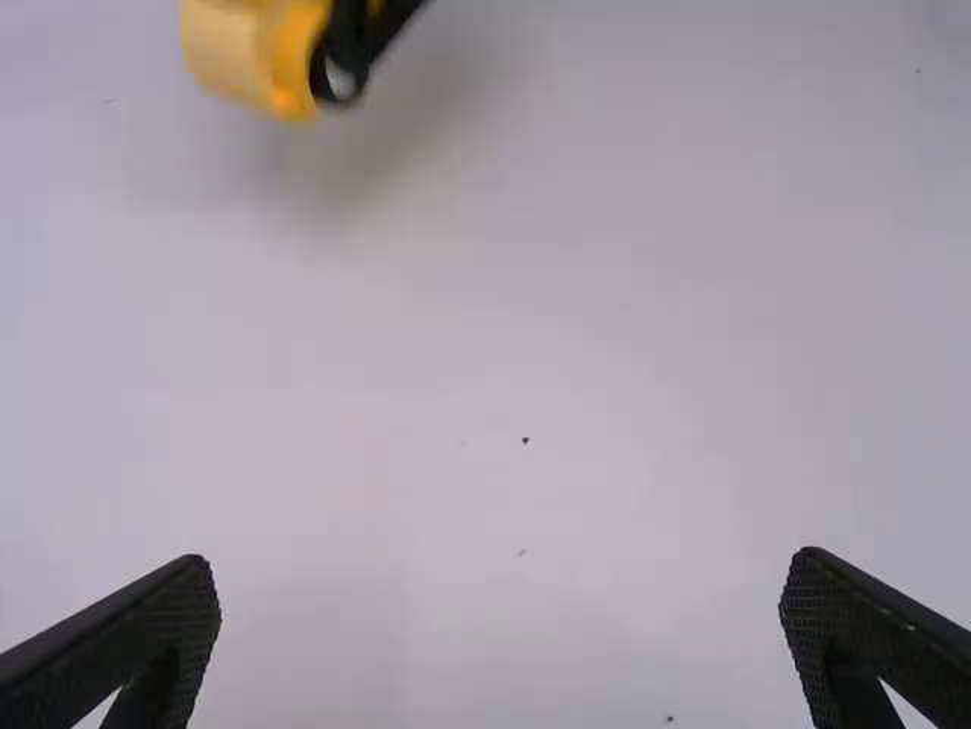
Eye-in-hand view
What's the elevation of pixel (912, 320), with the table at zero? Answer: It's 0.0 cm up.
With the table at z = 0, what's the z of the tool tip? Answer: The tips are 9.8 cm up.
